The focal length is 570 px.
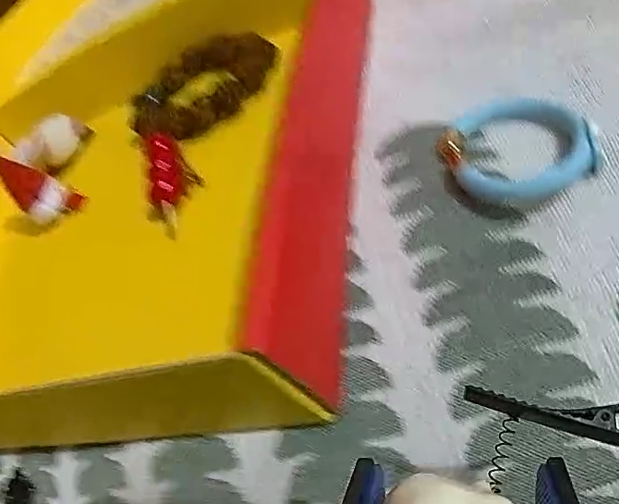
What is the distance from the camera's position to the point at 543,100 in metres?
0.22

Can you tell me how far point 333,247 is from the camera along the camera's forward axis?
0.686 ft

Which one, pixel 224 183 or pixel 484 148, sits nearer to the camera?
pixel 484 148

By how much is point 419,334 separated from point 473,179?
61 mm

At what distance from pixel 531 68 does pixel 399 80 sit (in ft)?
0.21

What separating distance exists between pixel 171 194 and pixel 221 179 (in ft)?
0.09

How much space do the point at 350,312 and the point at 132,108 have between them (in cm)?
26.1

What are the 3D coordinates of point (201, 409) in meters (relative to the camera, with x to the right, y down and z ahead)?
(-0.038, 0.051, 0.187)

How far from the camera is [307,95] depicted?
0.684 feet

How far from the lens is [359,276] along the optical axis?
217mm

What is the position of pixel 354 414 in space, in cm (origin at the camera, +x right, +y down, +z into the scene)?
(1.4, 5.5, 18.9)

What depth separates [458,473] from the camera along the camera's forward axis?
6.50 inches

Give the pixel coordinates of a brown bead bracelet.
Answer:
[211,85]

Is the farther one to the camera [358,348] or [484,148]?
[484,148]

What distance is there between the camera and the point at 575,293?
0.18 metres

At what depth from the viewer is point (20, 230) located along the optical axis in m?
0.38

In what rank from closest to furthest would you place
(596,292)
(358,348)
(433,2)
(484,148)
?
(596,292) < (358,348) < (484,148) < (433,2)

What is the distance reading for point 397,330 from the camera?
7.79 inches
